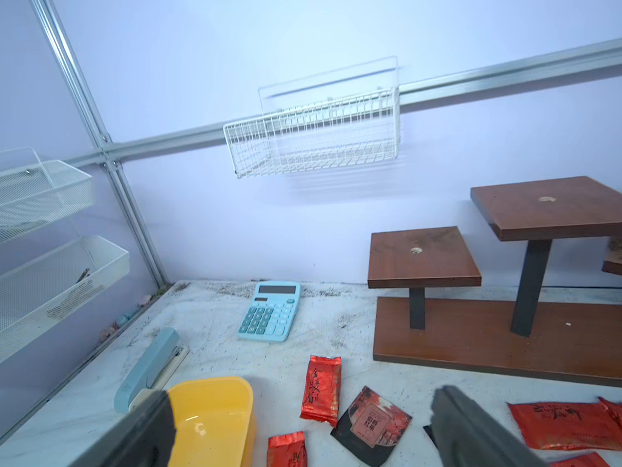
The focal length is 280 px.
gripper tip distance to the yellow tub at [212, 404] (m) = 0.444
the crinkled red tea bag at [559, 426] lateral displacement from the jaws (m; positive means right) = 0.317
gap fingertips the red sachet at [323, 376] (m) = 0.387
